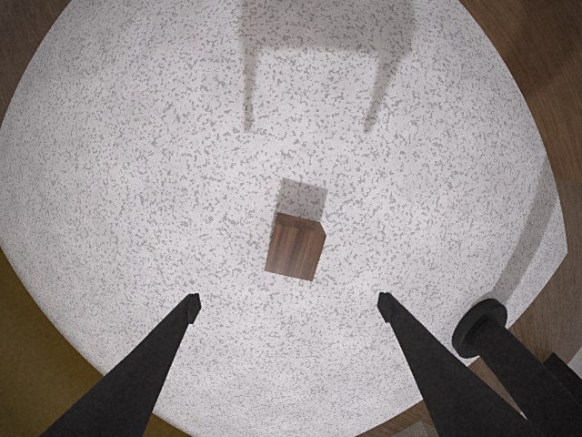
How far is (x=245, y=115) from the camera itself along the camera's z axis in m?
0.194

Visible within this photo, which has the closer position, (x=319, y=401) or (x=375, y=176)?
(x=375, y=176)

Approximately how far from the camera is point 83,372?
12.10 inches

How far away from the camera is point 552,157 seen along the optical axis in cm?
32.6

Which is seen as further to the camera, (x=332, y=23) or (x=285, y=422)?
(x=285, y=422)

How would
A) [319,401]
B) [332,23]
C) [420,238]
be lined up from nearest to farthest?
[332,23], [420,238], [319,401]

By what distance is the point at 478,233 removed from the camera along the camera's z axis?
222 mm

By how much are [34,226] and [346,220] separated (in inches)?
15.83

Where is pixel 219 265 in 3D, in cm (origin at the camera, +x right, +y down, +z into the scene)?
(-6.7, 4.4, 22.6)

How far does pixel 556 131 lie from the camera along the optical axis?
275 mm

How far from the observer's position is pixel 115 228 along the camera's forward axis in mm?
216

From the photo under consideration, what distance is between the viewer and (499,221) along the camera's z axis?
219 mm

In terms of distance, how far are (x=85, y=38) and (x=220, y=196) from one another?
0.258 m

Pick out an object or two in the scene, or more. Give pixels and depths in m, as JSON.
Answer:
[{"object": "block", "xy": [295, 247], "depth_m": 0.181}]

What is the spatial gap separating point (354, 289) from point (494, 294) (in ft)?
0.682

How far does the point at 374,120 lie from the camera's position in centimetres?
19.6

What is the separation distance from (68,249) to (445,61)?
47.0cm

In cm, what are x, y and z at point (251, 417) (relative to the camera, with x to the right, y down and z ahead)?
(-5.9, 29.5, 28.8)
